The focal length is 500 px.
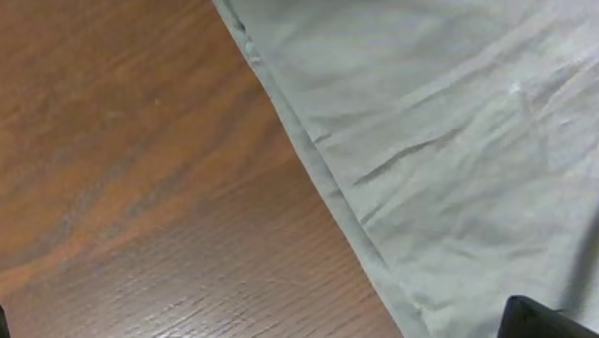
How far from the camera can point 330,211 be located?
27.6 cm

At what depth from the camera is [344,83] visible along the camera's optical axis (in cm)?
26.3

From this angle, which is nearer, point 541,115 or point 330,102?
point 330,102

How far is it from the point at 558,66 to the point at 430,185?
0.095m

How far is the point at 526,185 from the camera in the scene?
286 mm

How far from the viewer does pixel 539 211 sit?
0.944 feet

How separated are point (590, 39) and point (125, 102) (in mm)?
256

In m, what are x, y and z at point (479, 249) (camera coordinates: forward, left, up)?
(0.285, -0.098, -0.044)

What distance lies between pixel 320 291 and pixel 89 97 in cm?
16.5

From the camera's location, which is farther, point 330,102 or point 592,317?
point 592,317

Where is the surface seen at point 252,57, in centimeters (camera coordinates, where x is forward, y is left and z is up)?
(26.4, 2.6, 6.0)

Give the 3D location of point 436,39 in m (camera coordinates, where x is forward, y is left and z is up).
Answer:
(0.272, -0.072, 0.069)

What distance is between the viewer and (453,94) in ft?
0.909

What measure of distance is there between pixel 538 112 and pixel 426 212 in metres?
0.082

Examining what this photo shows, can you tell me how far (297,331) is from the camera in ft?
0.911

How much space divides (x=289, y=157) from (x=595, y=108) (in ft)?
0.557

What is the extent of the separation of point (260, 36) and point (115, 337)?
18.1 centimetres

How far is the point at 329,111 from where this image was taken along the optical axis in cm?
26.5

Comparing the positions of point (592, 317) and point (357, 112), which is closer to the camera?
point (357, 112)

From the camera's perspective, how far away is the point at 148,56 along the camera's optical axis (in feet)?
0.861

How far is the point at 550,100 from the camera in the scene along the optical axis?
0.285m
